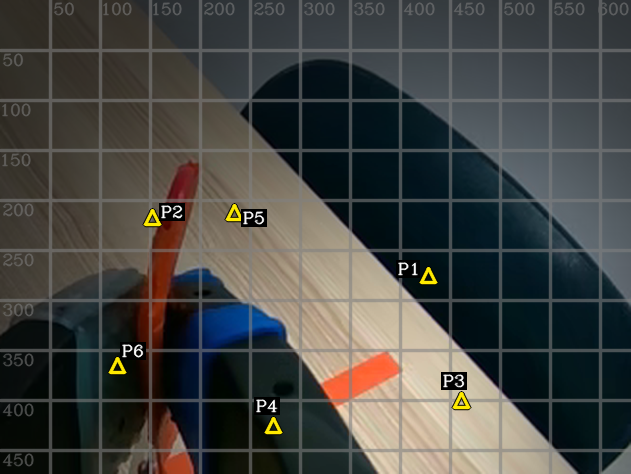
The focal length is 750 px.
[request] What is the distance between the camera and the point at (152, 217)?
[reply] approximately 57.6 cm
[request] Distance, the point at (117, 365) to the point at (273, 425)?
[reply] approximately 3.8 cm
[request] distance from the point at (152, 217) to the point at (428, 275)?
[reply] approximately 23.8 cm
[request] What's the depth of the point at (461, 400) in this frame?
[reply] approximately 55.9 cm
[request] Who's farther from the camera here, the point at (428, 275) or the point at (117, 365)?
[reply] the point at (428, 275)
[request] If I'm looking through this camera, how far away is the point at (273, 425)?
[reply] approximately 8.2 cm
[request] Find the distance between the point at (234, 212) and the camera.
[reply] approximately 61.4 cm
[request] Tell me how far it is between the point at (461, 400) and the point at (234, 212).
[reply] approximately 22.9 cm
